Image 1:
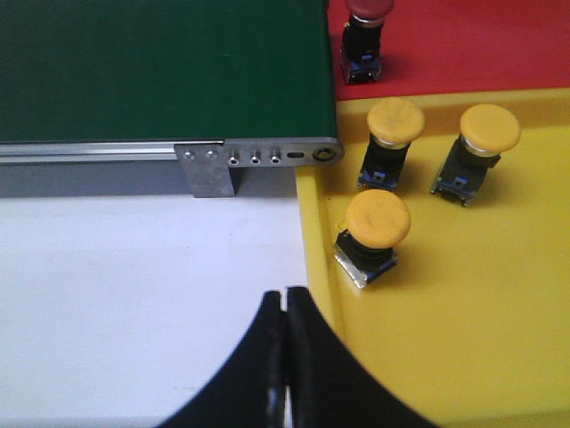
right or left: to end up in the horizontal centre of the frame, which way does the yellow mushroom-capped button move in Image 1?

Left.

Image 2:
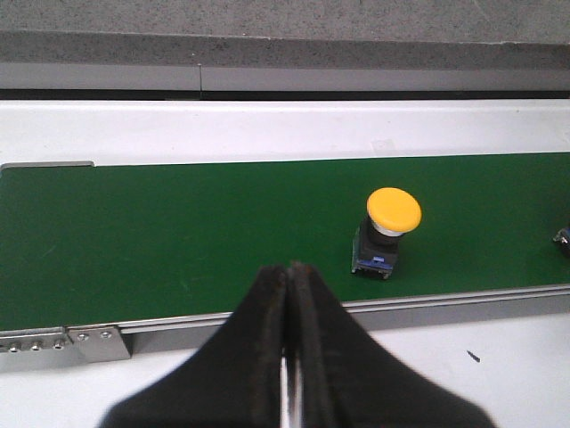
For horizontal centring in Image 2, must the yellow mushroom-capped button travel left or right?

Left.

